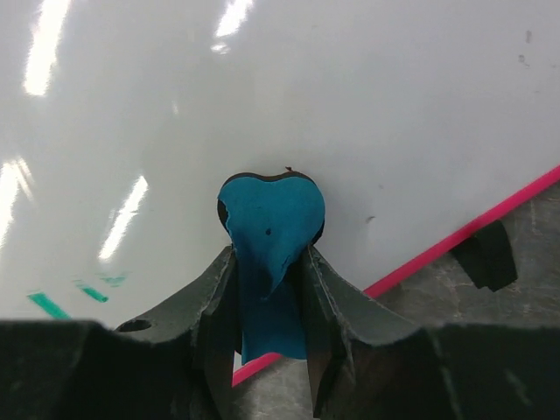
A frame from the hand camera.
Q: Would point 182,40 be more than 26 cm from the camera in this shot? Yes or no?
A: no
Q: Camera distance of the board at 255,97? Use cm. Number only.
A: 14.9
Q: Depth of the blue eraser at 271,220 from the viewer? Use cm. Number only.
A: 13.1
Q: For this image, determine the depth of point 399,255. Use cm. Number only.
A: 17.2
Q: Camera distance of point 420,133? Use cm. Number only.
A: 15.7
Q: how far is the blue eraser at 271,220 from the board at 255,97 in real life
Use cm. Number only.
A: 5.2
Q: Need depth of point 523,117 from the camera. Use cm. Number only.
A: 16.0
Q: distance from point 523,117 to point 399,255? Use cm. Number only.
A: 7.8
